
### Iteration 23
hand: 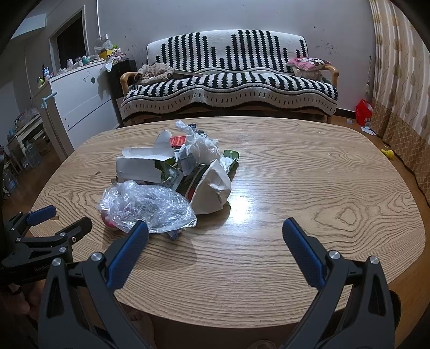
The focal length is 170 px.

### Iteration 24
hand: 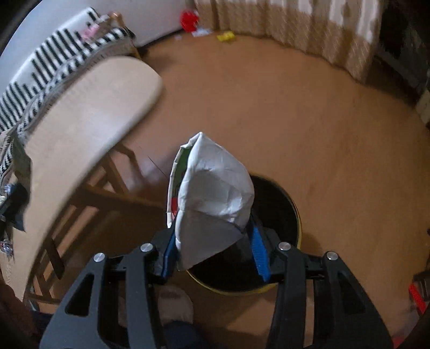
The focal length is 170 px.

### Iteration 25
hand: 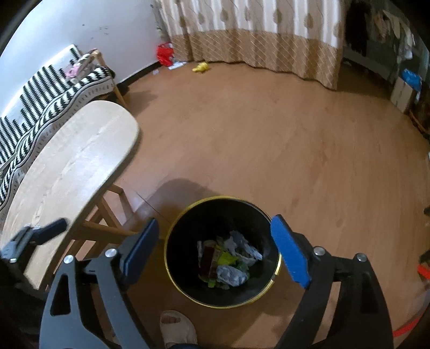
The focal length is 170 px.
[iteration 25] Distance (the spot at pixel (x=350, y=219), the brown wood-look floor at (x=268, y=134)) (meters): 0.581
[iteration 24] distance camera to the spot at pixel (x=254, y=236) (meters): 0.092
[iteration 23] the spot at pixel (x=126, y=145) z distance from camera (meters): 0.448
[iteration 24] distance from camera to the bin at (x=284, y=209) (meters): 0.316
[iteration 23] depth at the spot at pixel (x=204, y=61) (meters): 1.242
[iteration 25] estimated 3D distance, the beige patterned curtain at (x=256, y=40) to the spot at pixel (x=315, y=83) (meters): 0.668
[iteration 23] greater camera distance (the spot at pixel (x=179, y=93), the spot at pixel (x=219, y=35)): spot at pixel (x=219, y=35)
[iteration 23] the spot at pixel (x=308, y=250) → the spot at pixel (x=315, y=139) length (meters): 0.417
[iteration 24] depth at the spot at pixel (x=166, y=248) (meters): 0.077
